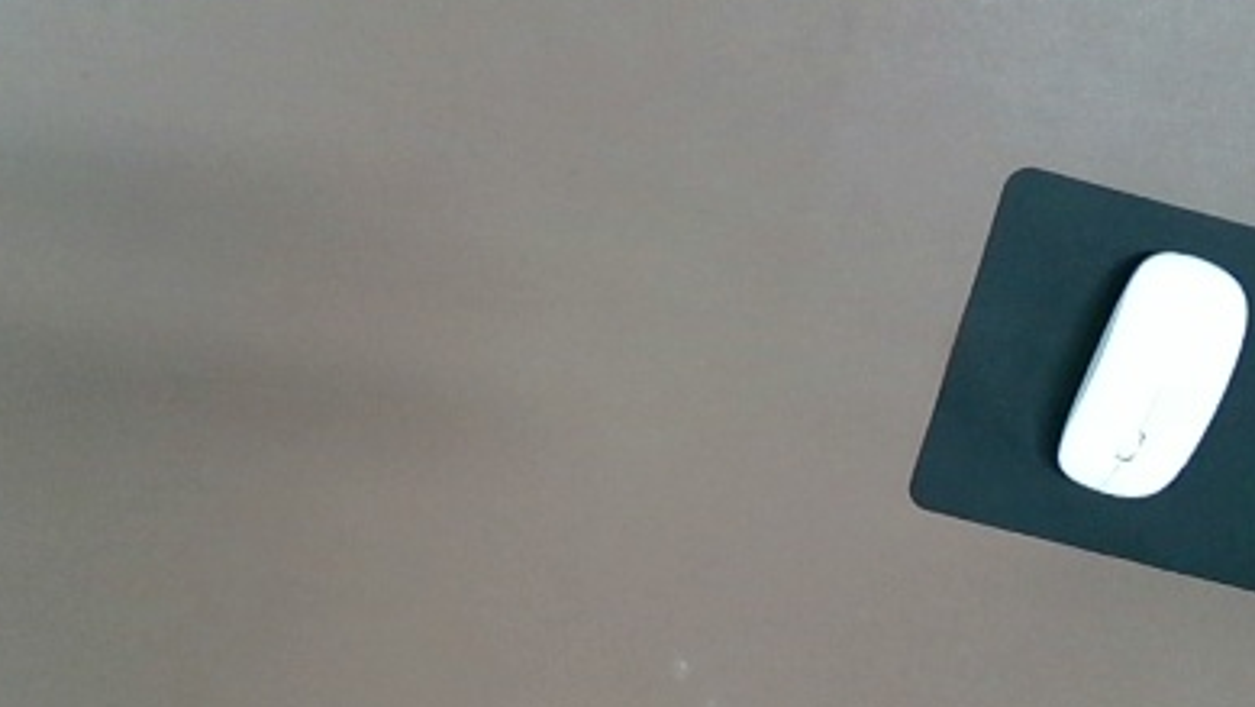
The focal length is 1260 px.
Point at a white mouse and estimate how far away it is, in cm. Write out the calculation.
Position in the image: (1172, 343)
Edges: (1105, 491), (1209, 262)
Apparent span = √((1209 - 1105)² + (491 - 262)²) = 252 px
True span ≈ 11.0 cm
Depth = focal length · true span / apparent span = 1260 · 11.0 / 252 = 55.0 cm
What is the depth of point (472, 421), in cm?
57.2
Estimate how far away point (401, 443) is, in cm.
57.5
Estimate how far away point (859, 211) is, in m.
0.55
